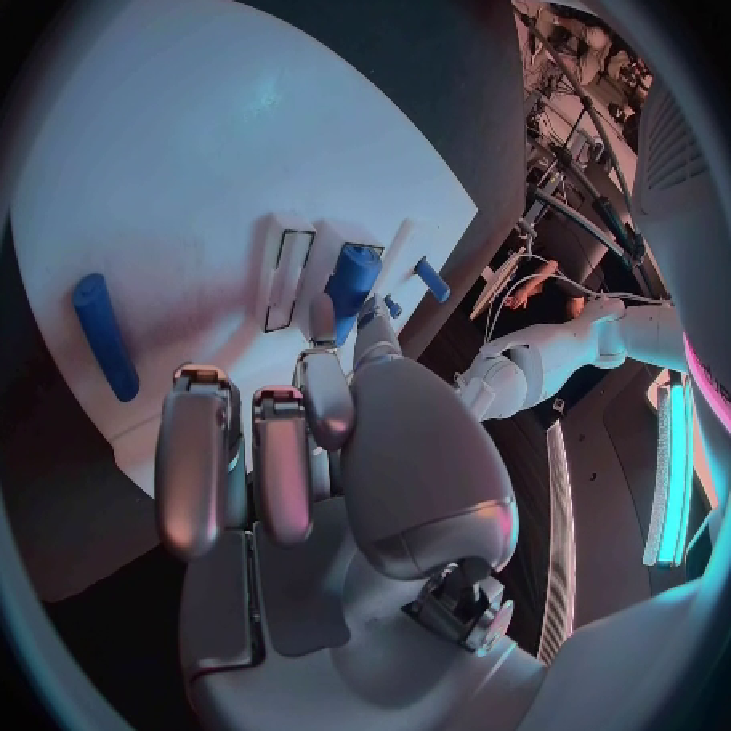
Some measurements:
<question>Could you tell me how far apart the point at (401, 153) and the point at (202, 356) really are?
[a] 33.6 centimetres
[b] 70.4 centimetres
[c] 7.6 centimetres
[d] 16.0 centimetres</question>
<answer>d</answer>
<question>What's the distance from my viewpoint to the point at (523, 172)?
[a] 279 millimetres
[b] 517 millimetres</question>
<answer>a</answer>
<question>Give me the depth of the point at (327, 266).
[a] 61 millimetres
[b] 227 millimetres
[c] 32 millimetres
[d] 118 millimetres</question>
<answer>d</answer>
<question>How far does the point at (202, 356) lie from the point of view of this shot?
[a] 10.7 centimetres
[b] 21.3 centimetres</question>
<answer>a</answer>
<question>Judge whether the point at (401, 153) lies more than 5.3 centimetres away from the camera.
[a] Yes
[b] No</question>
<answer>a</answer>
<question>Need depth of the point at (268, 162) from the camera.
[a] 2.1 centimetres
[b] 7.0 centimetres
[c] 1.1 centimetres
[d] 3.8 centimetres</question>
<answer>b</answer>
